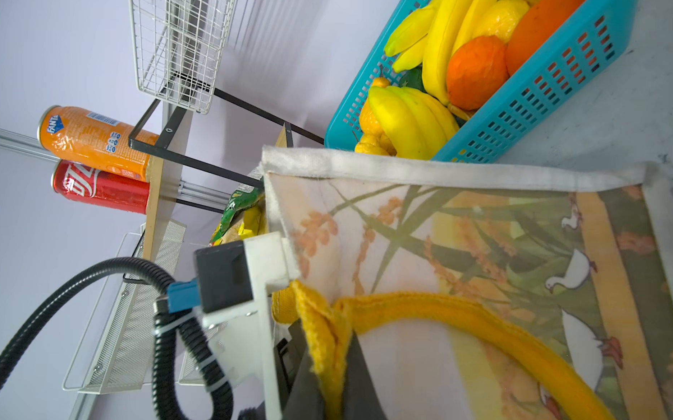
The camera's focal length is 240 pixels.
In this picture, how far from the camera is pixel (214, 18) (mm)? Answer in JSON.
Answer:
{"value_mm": 379}
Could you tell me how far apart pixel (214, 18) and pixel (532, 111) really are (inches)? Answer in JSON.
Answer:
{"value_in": 18.0}
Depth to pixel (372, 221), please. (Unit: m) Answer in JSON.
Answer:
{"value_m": 0.130}
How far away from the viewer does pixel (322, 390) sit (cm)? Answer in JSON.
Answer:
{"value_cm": 6.8}
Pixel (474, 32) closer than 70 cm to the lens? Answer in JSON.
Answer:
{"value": true}
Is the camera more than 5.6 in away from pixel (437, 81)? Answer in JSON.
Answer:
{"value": true}
